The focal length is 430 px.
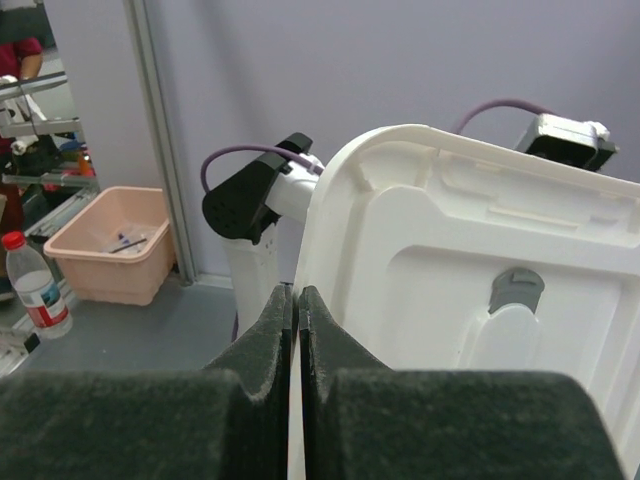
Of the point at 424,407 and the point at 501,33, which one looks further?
the point at 501,33

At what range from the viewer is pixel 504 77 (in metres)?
0.663

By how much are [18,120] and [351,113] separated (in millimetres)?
892

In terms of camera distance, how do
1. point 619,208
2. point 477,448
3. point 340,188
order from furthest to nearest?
point 619,208
point 340,188
point 477,448

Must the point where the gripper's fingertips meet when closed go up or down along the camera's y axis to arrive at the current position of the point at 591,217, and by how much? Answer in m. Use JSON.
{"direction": "up", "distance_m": 0.028}

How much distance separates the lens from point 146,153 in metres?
0.987

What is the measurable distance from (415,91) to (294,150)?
12.45 inches

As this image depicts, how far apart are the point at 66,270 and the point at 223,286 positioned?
31.6 centimetres

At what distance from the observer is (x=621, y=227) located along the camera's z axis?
0.201 meters

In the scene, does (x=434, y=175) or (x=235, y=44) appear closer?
(x=434, y=175)

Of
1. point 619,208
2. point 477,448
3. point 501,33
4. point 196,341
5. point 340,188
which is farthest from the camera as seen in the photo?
point 196,341

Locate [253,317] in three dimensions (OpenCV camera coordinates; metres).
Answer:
(-0.092, 0.106, 0.589)

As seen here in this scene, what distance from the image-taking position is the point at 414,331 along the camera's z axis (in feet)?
0.606

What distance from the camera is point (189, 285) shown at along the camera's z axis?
3.094 ft

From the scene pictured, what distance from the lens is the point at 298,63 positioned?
700 millimetres

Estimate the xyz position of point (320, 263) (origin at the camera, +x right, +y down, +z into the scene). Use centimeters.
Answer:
(0.0, 0.8, 15.3)

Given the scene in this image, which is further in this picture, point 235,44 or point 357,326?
point 235,44

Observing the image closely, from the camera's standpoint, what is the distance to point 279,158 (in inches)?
17.22

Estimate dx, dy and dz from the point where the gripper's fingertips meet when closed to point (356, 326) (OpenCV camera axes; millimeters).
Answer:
(22, 16, 19)

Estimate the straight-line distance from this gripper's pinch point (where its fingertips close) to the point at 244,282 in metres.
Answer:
0.418

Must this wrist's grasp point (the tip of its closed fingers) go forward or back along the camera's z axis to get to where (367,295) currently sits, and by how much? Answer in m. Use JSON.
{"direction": "forward", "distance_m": 0.019}

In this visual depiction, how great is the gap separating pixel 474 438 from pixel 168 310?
36.00 inches

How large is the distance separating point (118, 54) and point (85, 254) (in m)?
0.416

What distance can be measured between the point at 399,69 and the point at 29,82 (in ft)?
3.067

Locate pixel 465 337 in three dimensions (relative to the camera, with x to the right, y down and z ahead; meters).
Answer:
(0.065, 0.043, 0.194)

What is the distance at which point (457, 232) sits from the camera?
175 mm

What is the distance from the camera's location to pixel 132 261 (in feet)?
2.603
